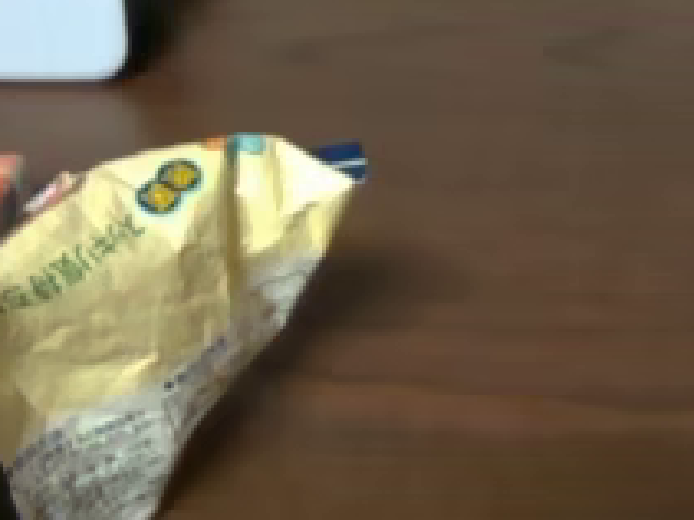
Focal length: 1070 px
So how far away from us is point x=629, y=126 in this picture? 0.453 m
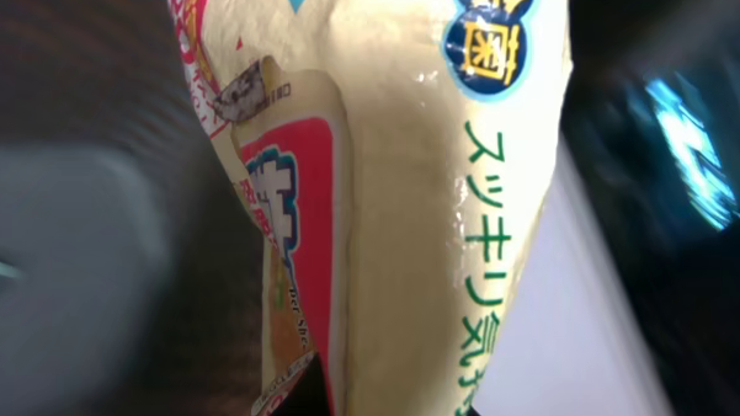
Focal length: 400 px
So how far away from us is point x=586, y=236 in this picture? 0.502 m
